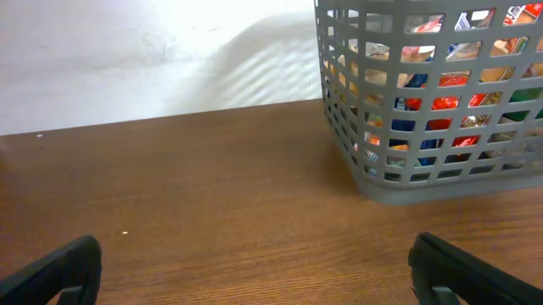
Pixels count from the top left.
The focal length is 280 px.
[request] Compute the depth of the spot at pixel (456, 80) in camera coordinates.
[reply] 9.2 in
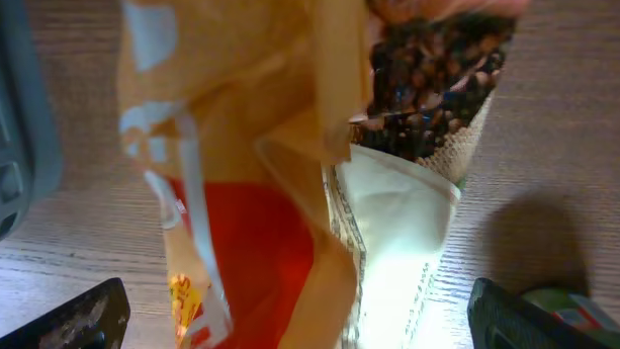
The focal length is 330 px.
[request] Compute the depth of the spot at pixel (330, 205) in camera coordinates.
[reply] 3.3 in
